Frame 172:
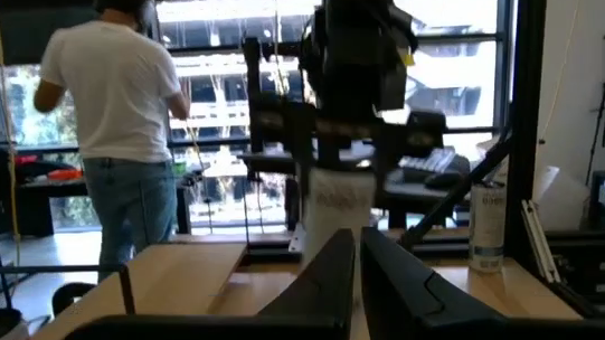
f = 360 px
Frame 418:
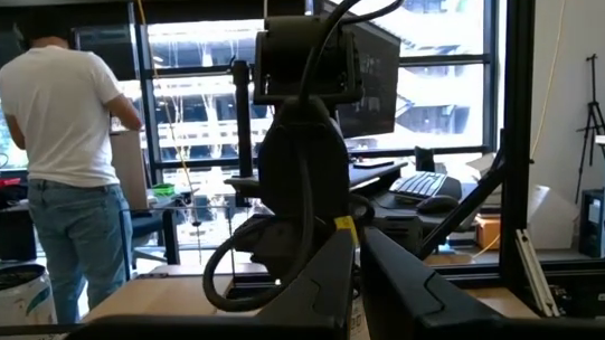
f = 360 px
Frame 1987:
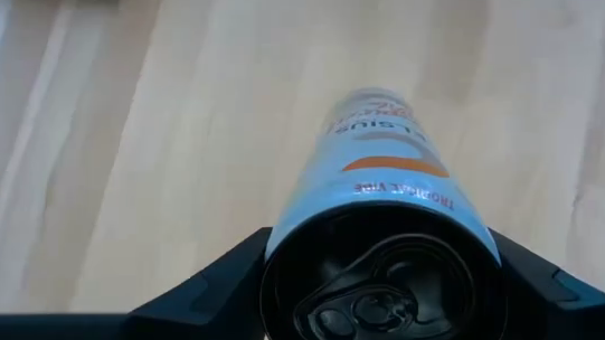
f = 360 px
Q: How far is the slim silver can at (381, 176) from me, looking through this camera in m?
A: 0.08 m
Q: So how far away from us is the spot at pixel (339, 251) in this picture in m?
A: 0.07 m
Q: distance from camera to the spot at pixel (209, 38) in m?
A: 0.32 m
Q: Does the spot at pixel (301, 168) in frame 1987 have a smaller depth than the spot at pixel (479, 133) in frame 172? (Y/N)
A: Y
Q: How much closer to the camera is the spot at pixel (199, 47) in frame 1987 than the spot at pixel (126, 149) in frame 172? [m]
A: 1.15 m
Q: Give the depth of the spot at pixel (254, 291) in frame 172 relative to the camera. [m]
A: 0.60 m
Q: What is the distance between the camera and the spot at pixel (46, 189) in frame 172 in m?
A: 1.97 m
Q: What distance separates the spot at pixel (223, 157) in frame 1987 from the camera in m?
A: 0.31 m
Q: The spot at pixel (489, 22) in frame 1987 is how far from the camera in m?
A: 0.30 m
